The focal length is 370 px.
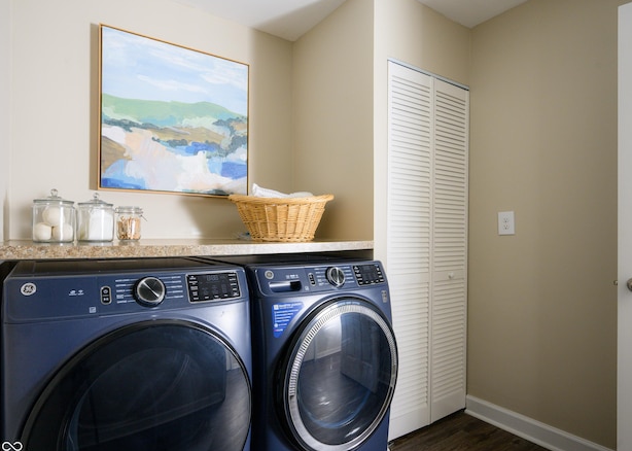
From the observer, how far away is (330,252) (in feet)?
6.55

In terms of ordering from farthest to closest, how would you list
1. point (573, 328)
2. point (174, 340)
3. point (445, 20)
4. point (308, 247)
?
1. point (445, 20)
2. point (573, 328)
3. point (308, 247)
4. point (174, 340)

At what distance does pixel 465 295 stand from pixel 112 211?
1954mm

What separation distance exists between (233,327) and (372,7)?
1.62m

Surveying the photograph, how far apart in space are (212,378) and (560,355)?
1.73 m

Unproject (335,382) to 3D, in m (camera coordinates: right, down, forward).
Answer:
(0.07, 0.58, 1.38)

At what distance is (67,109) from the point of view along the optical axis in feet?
5.61

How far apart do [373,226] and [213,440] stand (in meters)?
1.11

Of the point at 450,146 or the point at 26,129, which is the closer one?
the point at 26,129

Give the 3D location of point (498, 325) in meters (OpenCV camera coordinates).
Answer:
(1.05, 0.58, 2.13)

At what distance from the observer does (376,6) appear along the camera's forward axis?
183 cm

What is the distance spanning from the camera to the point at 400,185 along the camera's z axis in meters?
1.93

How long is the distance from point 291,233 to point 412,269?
2.37 feet

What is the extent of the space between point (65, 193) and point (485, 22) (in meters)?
2.45

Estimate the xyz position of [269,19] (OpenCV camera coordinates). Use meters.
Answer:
(-0.26, -1.17, 2.13)

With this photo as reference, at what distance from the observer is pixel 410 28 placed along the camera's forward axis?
6.50 feet

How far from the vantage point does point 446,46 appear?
85.6 inches

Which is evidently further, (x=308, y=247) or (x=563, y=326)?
(x=563, y=326)

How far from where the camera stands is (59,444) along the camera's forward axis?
2.99 feet

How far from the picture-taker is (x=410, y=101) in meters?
1.98

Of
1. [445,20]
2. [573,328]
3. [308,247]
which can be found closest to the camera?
[308,247]

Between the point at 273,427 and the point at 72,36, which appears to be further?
the point at 72,36

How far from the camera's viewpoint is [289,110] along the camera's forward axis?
239 centimetres
